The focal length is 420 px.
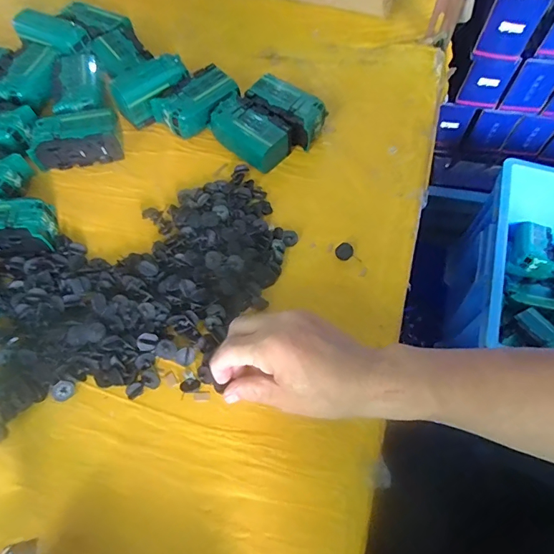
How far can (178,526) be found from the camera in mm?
328

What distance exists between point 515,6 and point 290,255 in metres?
0.511

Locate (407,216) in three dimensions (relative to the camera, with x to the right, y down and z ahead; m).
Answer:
(0.141, -0.065, 0.455)

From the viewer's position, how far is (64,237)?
44.0 centimetres

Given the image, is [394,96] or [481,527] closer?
[481,527]

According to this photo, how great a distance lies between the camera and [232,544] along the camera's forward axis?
32.4 cm

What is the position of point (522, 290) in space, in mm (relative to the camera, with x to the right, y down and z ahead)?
(445, 25, 765)

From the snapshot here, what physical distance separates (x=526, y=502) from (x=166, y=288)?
375 mm

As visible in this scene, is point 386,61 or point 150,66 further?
point 386,61

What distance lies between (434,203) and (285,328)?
1.970ft

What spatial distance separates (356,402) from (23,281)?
33.5cm

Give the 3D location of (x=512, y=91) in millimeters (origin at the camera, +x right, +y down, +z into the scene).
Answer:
(412, -324, 738)

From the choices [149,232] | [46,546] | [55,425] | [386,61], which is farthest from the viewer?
[386,61]

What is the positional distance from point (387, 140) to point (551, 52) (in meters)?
0.390

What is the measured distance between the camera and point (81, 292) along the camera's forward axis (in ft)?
1.330

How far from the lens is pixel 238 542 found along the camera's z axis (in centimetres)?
32.4

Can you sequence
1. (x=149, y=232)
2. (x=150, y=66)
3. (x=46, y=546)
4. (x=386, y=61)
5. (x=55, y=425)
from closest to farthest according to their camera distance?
(x=46, y=546) < (x=55, y=425) < (x=149, y=232) < (x=150, y=66) < (x=386, y=61)

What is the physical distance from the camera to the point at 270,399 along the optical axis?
34.3 centimetres

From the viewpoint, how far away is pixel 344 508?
13.22 inches

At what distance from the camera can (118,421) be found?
36.4 centimetres

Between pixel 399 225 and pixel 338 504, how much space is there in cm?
27.5

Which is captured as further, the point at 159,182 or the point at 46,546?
the point at 159,182

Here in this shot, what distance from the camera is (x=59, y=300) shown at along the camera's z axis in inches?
15.83
